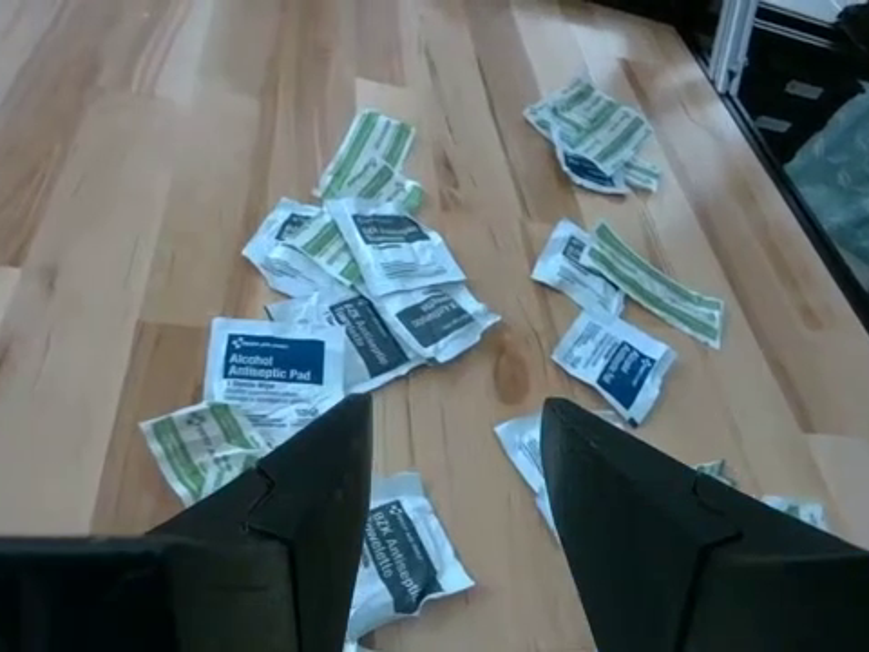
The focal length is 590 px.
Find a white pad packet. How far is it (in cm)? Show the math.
Position in the image: (614, 359)
Edges: (569, 331), (660, 391)
Size in the image = √((660 - 569)² + (391 - 331)²) = 109 px
Real size ≈ 5.0 cm
Depth = focal length × real size / size in the image = 590 × 5.0 / 109 = 27.1 cm
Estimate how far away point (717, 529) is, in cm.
6.1
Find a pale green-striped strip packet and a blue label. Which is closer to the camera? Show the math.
Pale green-striped strip packet: pixel (683, 306), depth ≈ 31.6 cm
Blue label: pixel (265, 359), depth ≈ 22.5 cm
Comparison: 22.5 < 31.6
Closer to the camera: blue label
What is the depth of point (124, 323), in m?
0.220
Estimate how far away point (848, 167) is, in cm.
208.4
